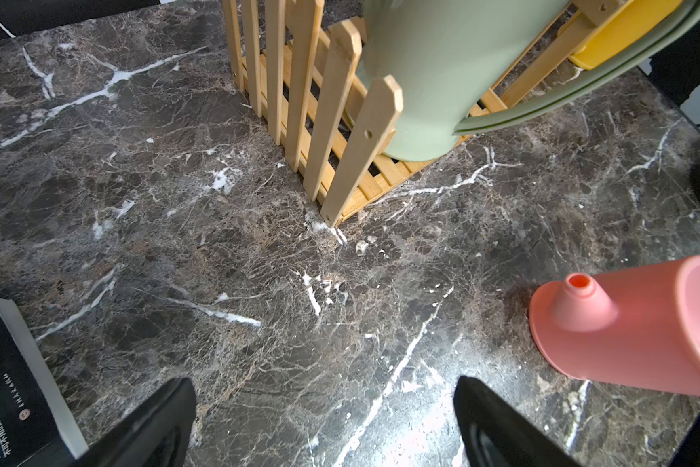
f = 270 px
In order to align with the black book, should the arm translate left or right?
Left.
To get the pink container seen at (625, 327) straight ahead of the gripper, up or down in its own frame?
Down.
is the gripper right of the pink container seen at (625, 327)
No.
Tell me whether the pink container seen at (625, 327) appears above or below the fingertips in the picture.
Above.
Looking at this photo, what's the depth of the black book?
18.5 cm.
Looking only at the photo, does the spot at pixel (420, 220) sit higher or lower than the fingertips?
Higher.
